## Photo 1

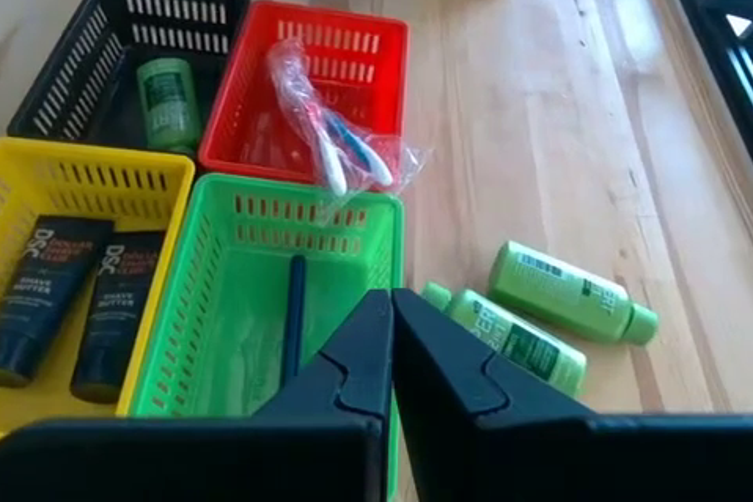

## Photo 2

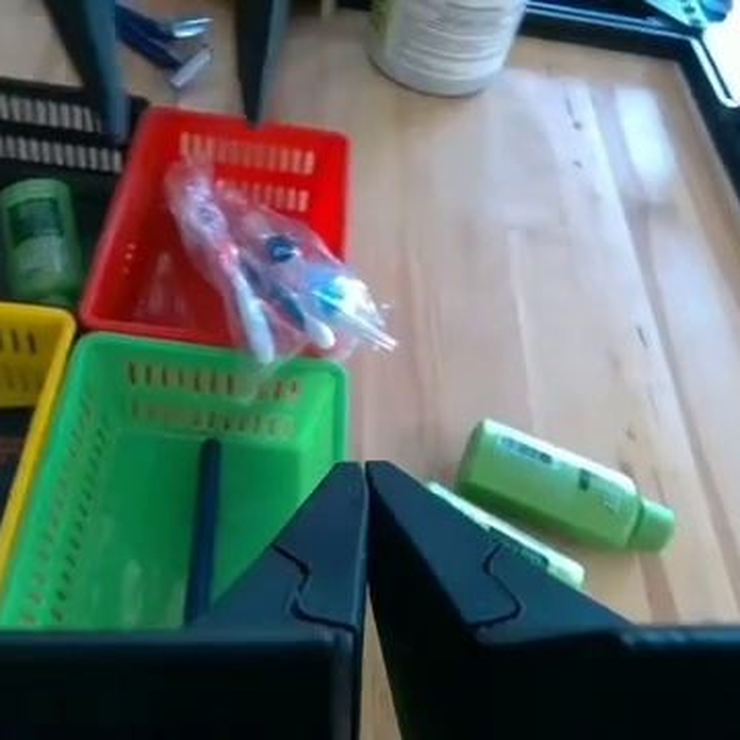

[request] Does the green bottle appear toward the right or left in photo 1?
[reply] right
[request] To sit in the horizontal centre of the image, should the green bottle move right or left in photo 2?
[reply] left
